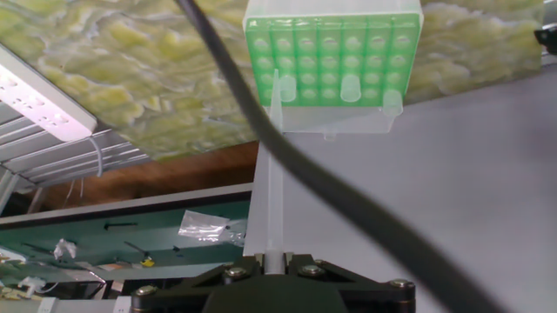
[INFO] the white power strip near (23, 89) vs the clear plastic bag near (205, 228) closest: the white power strip
